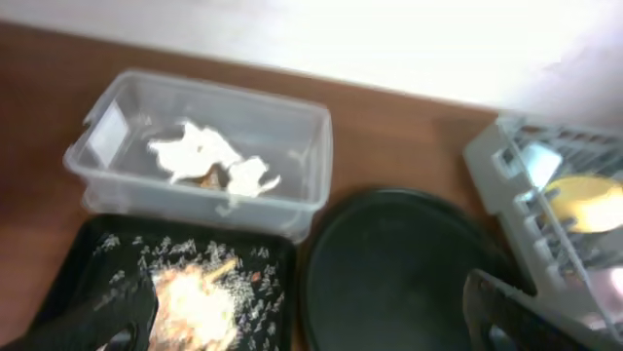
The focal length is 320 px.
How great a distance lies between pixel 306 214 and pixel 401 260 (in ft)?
0.61

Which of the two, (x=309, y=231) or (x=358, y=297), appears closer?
(x=358, y=297)

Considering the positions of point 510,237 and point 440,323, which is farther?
point 510,237

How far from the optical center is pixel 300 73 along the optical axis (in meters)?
0.71

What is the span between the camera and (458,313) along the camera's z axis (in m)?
0.46

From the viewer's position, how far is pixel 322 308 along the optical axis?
16.65 inches

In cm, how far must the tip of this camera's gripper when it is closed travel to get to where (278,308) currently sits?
34.8

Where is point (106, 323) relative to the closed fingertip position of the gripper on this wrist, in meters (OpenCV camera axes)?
(-0.047, 0.000, -0.023)

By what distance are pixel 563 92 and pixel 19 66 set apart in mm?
1132

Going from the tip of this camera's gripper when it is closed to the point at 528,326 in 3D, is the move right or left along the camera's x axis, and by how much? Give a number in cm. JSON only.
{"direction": "right", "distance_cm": 4.8}

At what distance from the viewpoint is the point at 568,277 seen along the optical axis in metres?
0.44

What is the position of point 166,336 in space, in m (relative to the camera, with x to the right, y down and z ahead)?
(-0.167, 0.184, 0.359)

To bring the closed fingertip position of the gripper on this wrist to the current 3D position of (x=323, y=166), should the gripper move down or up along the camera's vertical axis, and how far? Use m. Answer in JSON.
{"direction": "up", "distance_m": 0.048}

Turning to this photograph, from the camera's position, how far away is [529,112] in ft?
2.61

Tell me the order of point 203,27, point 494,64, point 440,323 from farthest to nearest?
point 494,64 > point 203,27 > point 440,323

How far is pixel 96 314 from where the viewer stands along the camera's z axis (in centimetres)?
7.0

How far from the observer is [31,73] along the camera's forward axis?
55.4 cm

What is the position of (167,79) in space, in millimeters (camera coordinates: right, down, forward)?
(-217, -145, 473)

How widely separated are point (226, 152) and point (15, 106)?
352 mm

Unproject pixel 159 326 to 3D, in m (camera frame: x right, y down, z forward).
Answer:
(-0.178, 0.174, 0.364)

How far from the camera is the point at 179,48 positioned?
0.67m

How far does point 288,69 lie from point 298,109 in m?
0.25

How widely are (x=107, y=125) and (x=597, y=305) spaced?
688 millimetres

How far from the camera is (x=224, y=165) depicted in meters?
0.49

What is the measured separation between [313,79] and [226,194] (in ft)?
1.39

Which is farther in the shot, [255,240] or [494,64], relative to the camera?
[494,64]

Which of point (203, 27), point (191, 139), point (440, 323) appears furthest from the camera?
point (203, 27)
